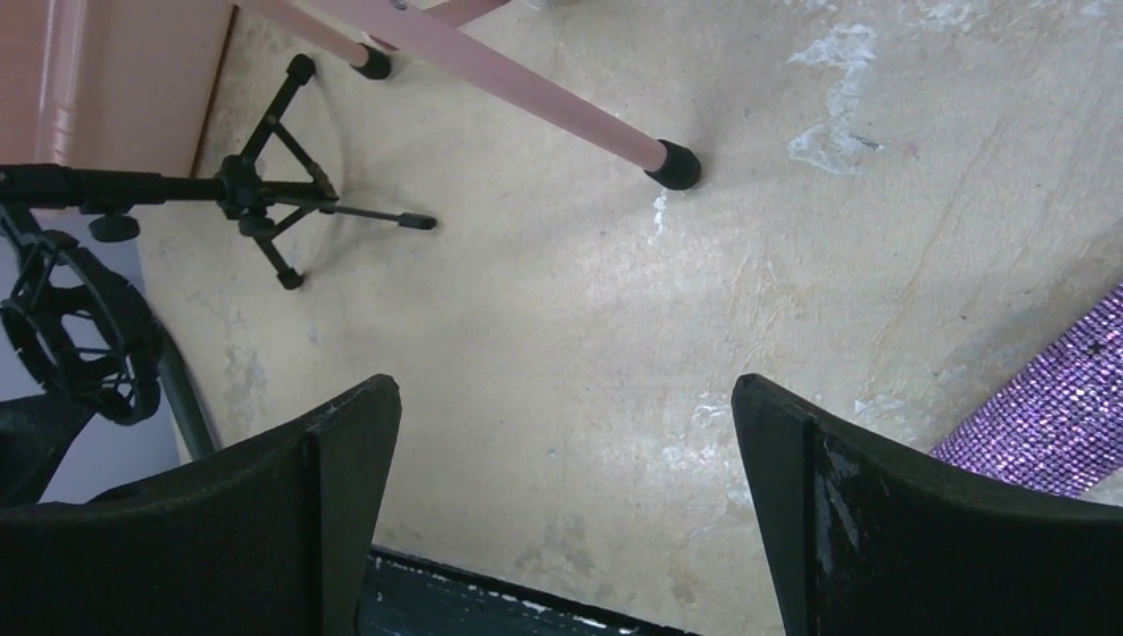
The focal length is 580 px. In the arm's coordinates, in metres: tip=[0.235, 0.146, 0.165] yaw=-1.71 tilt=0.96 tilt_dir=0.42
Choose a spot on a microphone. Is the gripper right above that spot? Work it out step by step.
Microphone: pixel (1060, 398)
Spot straight below the gripper: (764, 327)
Gap right in the image ~ 0.107 m
Gap up in the image ~ -0.012 m
Image right, in the arm's axes = (cos(yaw), sin(yaw)) = (cos(-1.71), sin(-1.71)) = (-0.139, -0.990)
Image up, in the arm's axes = (-sin(yaw), cos(yaw)) = (0.990, -0.139)
Move = gap right * image right + gap up * image up = 0.107 * (-0.139, -0.990) + (-0.012) * (0.990, -0.139) = (-0.027, -0.104) m
New position = tip + move = (0.235, 0.146) + (-0.027, -0.104) = (0.208, 0.042) m
Distance to move = sqrt((-0.027)**2 + (-0.104)**2) = 0.107 m
Lined up (within 0.02 m)? 0.107 >= 0.02, so no
